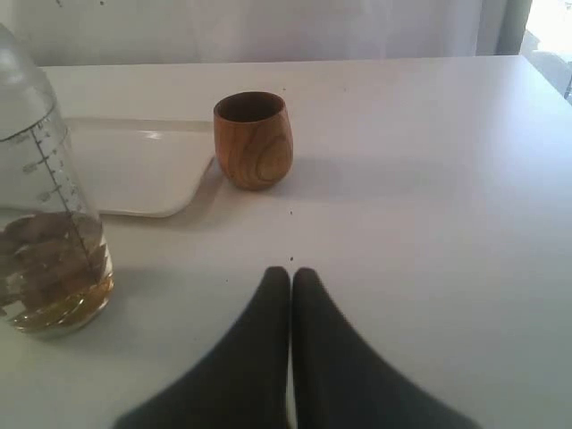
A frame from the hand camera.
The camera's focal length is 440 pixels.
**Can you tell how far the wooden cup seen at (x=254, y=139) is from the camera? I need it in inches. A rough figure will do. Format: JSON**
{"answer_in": 15}

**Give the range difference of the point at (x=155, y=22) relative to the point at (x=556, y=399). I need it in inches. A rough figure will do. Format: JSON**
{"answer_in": 20}

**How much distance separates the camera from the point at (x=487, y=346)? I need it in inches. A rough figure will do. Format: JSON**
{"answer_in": 11}

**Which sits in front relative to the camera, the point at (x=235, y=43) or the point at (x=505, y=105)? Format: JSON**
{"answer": "point at (x=505, y=105)"}

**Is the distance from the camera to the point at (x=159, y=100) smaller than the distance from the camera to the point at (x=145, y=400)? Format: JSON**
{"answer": false}

